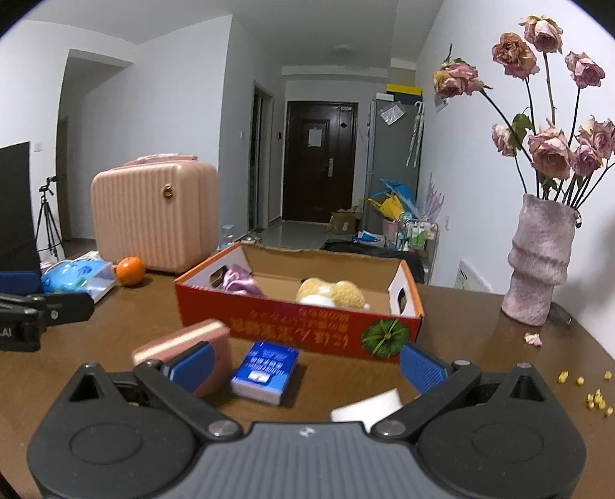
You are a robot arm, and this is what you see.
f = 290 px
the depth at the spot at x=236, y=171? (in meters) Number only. 3.044
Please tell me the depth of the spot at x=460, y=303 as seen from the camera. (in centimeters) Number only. 51.5
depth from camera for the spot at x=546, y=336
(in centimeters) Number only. 38.5
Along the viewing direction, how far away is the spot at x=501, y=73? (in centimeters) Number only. 77.1
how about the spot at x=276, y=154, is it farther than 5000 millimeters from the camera nope
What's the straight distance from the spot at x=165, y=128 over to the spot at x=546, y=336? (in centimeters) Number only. 335.1
